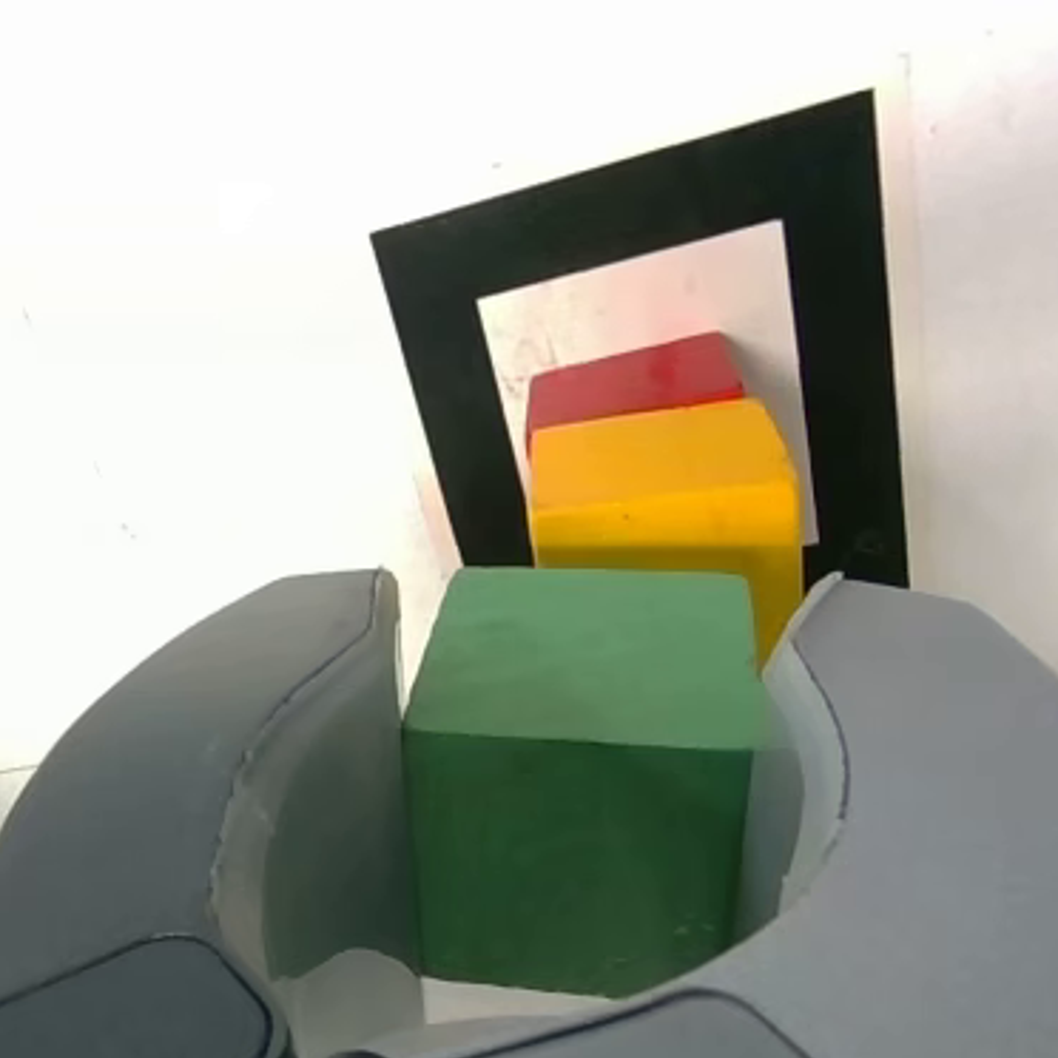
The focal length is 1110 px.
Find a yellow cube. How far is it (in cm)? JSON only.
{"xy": [664, 504], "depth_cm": 16.1}
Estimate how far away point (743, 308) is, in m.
0.224
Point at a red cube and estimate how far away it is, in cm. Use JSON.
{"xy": [632, 379], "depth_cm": 21.9}
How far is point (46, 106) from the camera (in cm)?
22.3
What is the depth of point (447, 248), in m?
0.226
